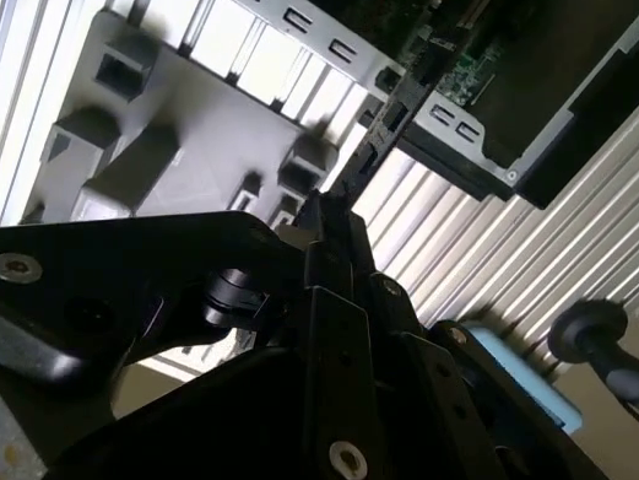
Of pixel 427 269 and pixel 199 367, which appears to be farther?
pixel 199 367

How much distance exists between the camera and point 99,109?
0.375 meters

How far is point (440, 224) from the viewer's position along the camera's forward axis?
0.440 meters

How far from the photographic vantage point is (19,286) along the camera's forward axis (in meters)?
0.068

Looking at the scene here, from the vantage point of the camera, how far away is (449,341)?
11.0 centimetres

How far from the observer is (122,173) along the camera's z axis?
29.7cm

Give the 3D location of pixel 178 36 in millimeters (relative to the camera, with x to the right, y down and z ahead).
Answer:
(-104, -150, 358)

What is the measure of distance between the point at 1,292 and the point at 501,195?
24.2cm

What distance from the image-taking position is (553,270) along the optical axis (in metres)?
0.469

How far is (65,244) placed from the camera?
7.9cm

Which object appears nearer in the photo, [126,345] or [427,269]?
[126,345]

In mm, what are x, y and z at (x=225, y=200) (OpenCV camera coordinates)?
(-80, -33, 414)

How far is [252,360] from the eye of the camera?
83 mm

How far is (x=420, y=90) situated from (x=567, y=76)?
0.134 meters

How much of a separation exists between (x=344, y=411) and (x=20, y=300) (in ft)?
0.157

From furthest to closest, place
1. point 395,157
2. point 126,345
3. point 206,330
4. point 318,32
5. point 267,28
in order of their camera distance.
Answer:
point 395,157 > point 267,28 > point 318,32 > point 206,330 > point 126,345

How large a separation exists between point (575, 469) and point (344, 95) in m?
0.337

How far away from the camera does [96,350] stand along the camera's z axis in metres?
0.065

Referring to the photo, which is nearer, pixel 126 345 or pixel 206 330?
pixel 126 345

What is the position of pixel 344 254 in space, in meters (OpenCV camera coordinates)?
(0.006, 0.004, 0.124)

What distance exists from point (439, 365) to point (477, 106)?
30.6cm

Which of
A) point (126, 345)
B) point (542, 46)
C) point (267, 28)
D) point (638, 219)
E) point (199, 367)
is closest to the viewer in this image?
point (126, 345)

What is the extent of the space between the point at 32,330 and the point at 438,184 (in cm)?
39.0
